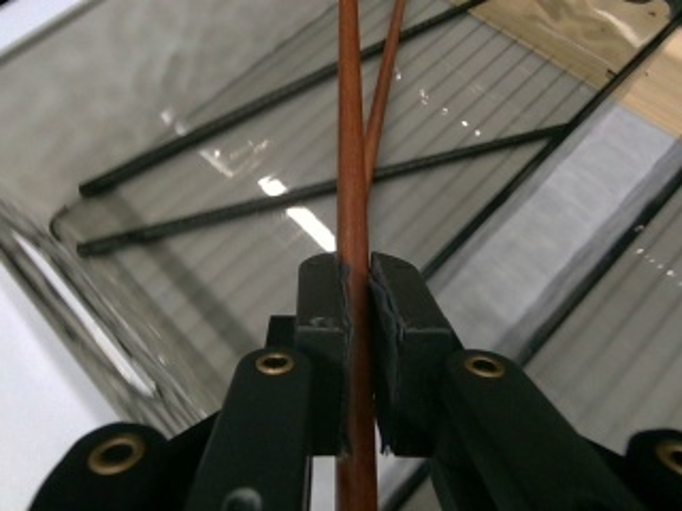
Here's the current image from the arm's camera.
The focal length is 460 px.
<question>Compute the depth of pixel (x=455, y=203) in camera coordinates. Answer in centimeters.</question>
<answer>21.1 centimeters</answer>
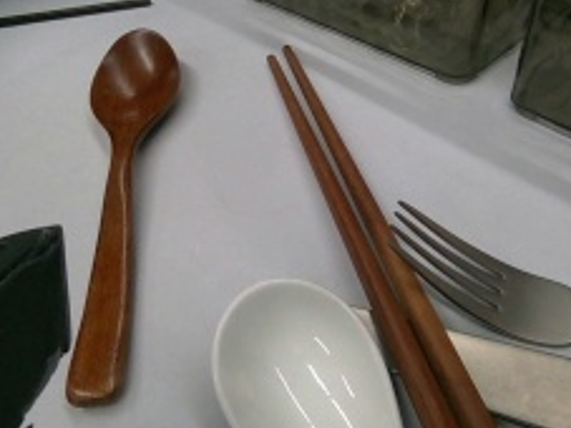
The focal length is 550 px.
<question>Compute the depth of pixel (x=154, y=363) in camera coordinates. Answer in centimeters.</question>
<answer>16.2 centimeters</answer>
